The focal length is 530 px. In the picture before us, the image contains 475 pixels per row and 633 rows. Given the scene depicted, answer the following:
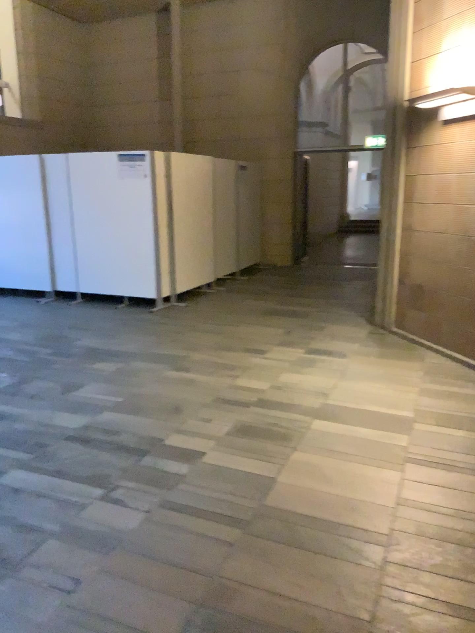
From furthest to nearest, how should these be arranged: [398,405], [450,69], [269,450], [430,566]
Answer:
[450,69] > [398,405] > [269,450] > [430,566]

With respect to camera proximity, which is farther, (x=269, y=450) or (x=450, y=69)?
(x=450, y=69)

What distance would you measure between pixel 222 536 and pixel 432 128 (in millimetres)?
3942

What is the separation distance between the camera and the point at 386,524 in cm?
238

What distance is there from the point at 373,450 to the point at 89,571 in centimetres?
168

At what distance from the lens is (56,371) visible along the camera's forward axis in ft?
14.4

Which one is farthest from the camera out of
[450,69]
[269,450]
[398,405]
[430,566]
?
[450,69]

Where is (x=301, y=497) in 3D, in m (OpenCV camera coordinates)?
(0.32, 0.92, 2.59)

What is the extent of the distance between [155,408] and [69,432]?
61 cm

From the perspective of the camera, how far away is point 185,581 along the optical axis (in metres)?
2.04

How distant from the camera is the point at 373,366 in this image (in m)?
4.45

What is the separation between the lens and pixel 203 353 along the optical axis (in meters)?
4.77

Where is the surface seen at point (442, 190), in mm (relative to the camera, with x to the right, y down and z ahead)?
(1785, -1031, 4582)

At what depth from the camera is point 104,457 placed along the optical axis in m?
2.95

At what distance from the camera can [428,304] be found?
4926mm

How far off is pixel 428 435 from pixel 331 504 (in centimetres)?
100

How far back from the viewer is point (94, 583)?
2014 millimetres

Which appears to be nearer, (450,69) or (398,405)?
(398,405)

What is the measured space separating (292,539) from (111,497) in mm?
904

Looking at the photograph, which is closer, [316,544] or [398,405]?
[316,544]

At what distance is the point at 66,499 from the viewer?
8.39 ft

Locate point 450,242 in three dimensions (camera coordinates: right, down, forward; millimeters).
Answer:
(1827, -575, 4527)

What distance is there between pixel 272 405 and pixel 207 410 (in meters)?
0.45
